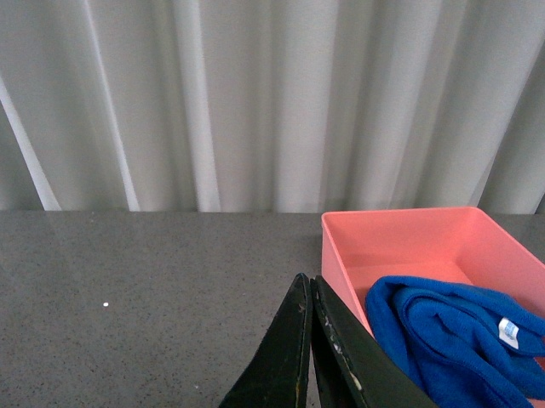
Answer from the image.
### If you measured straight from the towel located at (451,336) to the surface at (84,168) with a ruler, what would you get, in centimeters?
66.5

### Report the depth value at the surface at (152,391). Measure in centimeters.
36.7

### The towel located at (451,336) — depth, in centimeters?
35.9

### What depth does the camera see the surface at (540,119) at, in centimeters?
60.4

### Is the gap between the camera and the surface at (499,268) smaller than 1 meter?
Yes.

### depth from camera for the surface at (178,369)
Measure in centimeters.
38.9

